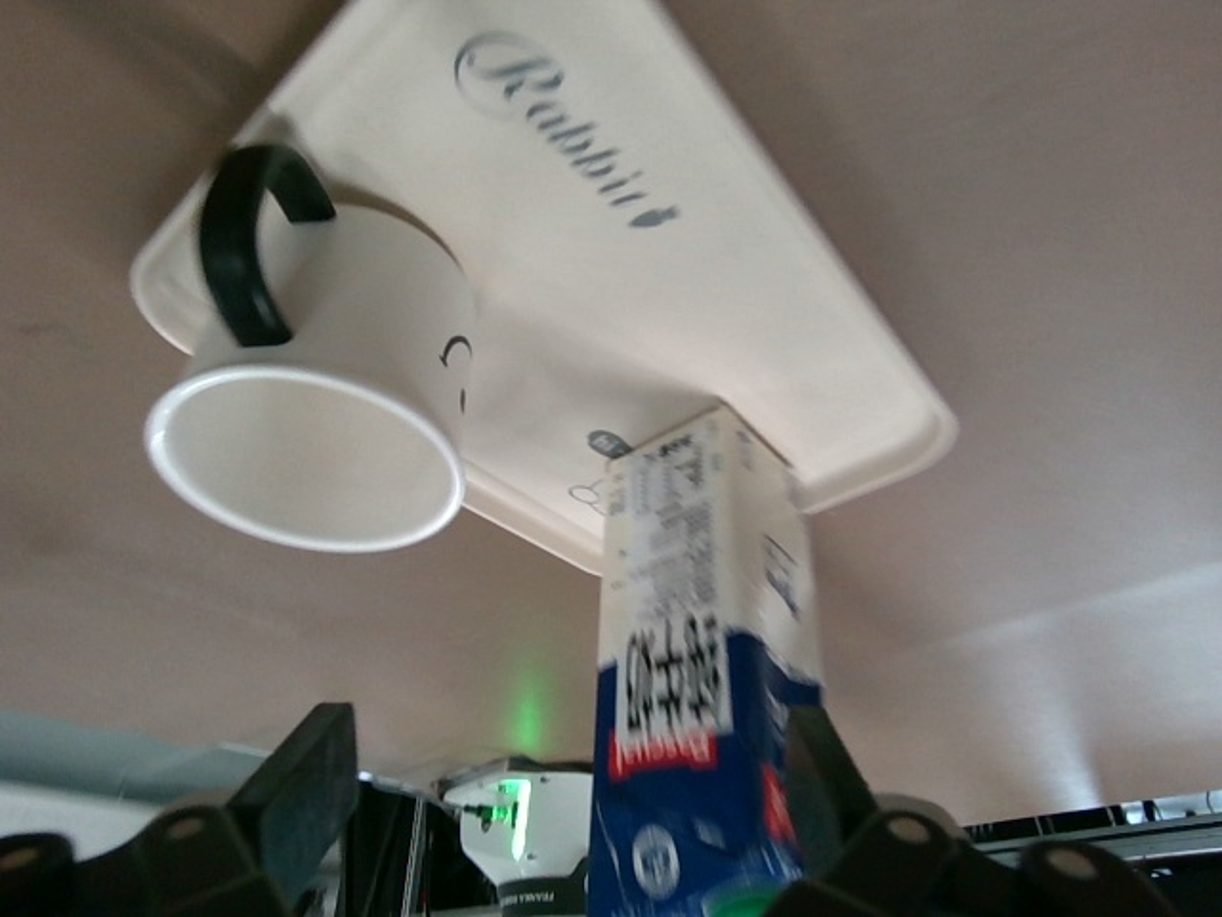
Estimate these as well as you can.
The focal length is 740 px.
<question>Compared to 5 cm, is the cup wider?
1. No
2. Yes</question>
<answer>2</answer>
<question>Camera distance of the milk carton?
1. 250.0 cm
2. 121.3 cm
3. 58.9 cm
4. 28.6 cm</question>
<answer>4</answer>
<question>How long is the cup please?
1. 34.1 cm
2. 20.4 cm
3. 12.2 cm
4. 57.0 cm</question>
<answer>3</answer>
